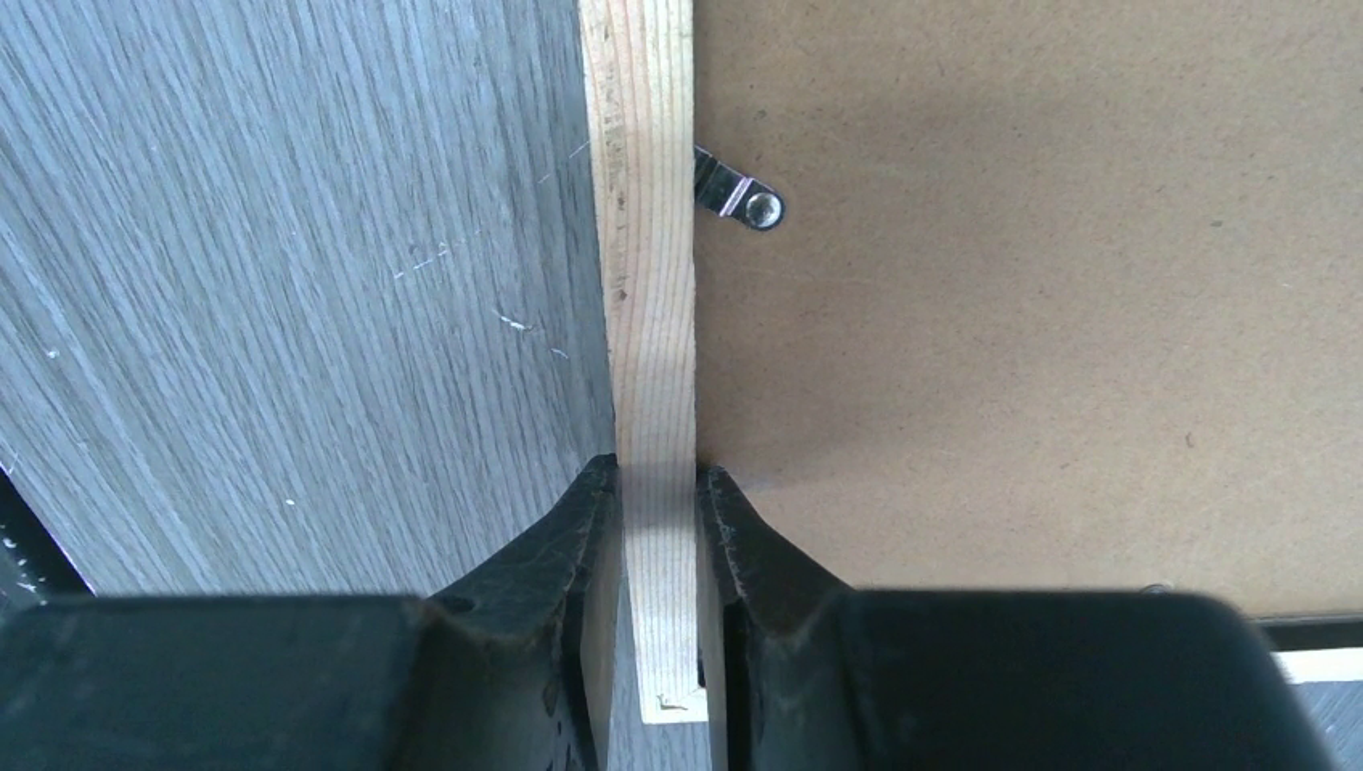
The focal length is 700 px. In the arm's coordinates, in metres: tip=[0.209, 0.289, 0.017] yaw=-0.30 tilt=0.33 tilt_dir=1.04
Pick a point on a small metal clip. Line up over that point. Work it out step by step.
Small metal clip: at (735, 196)
Where the gripper would land: (659, 478)
Offset right in the image ~ 0.014 m
Offset up in the image ~ 0.061 m
Image right, in the arm's axes = (cos(yaw), sin(yaw)) = (cos(-0.30), sin(-0.30)) = (0.955, -0.296)
Image up, in the arm's axes = (-sin(yaw), cos(yaw)) = (0.296, 0.955)
Move = offset right * image right + offset up * image up = 0.014 * (0.955, -0.296) + 0.061 * (0.296, 0.955) = (0.031, 0.054) m
Target = tip + move = (0.209, 0.289) + (0.031, 0.054) = (0.240, 0.343) m
Distance to move = sqrt(0.031**2 + 0.054**2) = 0.062 m
Already lined up (within 0.02 m)? 0.062 >= 0.02, so no
